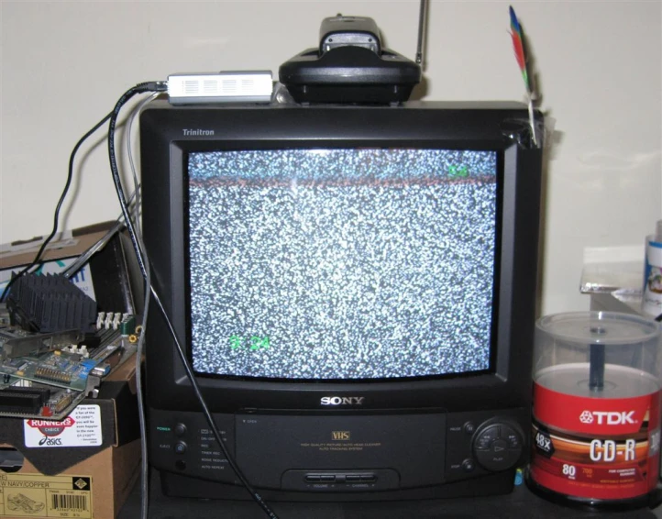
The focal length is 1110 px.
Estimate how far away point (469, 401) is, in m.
1.04
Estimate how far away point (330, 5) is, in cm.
127.7
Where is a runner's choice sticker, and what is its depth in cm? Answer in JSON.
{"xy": [66, 429], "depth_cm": 102.4}
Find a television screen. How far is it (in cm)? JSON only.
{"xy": [341, 263], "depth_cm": 101.7}
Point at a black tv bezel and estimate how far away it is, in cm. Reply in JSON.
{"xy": [341, 134], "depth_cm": 99.7}
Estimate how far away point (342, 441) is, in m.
1.04
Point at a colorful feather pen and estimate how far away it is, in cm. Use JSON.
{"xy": [524, 68], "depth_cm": 100.5}
